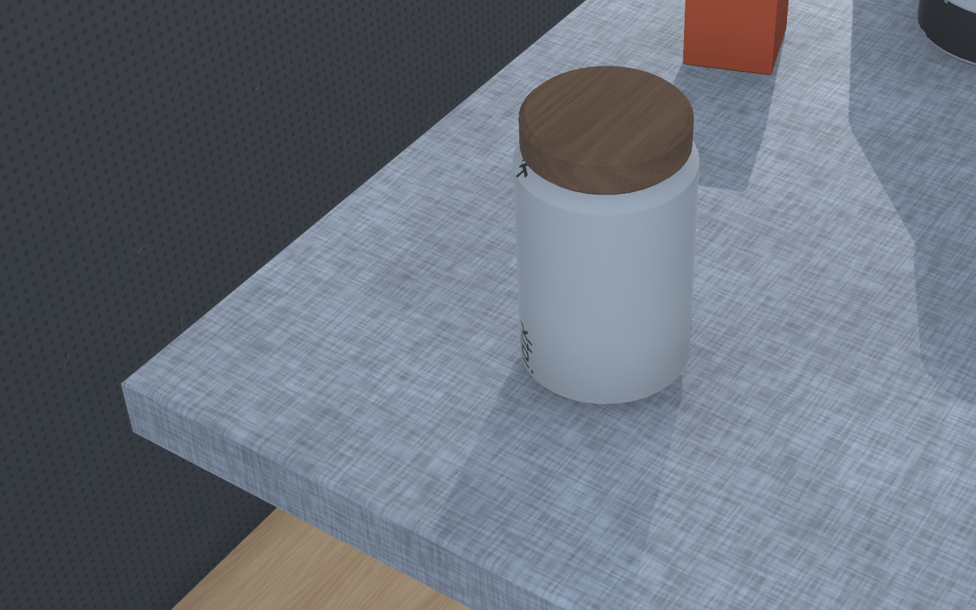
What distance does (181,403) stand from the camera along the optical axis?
635mm

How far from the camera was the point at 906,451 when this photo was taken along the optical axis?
1.970 feet

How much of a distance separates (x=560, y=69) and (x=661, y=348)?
0.23 meters

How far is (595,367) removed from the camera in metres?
0.61

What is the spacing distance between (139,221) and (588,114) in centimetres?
67.0

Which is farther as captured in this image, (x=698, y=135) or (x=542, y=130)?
(x=698, y=135)

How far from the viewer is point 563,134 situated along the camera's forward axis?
0.56m

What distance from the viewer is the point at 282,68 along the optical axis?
1.25m

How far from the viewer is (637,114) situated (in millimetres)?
569

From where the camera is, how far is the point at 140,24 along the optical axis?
1112mm

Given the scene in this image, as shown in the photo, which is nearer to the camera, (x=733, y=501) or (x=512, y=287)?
(x=733, y=501)

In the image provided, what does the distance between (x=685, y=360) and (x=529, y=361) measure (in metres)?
0.06

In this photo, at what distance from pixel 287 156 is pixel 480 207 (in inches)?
23.69

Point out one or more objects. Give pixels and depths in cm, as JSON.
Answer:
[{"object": "jar", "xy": [605, 233], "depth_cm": 56.6}]

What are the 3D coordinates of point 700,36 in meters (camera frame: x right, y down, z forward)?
(0.098, -0.124, 0.784)

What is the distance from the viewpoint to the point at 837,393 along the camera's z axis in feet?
2.05

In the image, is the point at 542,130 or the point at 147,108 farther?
the point at 147,108

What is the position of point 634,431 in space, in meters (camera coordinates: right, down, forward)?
(0.053, 0.046, 0.614)
